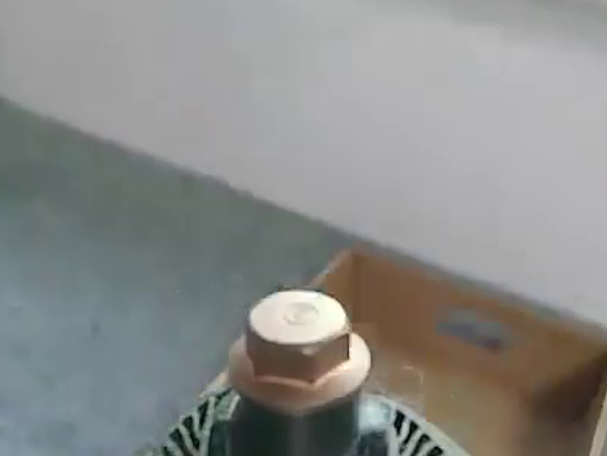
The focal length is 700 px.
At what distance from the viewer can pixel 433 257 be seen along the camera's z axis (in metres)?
0.56

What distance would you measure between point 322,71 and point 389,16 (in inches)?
2.89

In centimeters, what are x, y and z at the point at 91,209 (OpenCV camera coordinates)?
(-17.0, -1.4, 58.9)

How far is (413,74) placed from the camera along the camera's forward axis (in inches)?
19.95

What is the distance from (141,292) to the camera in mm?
507

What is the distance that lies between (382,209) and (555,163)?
0.15 meters

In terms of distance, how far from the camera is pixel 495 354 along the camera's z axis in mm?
447

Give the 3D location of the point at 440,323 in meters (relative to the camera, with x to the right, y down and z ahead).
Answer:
(0.092, 0.064, 0.460)

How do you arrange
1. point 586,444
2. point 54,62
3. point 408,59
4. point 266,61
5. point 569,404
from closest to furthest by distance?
point 586,444 < point 569,404 < point 408,59 < point 266,61 < point 54,62

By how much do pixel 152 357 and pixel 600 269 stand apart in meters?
0.32

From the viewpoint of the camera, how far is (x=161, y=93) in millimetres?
644

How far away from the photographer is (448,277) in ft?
1.81

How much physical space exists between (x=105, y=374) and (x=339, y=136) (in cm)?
25.3

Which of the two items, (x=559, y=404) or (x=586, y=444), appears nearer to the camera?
(x=586, y=444)

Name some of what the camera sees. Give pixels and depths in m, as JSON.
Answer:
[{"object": "copper bolt", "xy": [298, 342], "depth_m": 0.104}, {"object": "pale wall", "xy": [532, 135], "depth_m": 0.478}]

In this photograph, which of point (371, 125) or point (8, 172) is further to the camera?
point (8, 172)

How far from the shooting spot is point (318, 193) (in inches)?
23.58

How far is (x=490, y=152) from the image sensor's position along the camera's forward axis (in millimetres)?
500
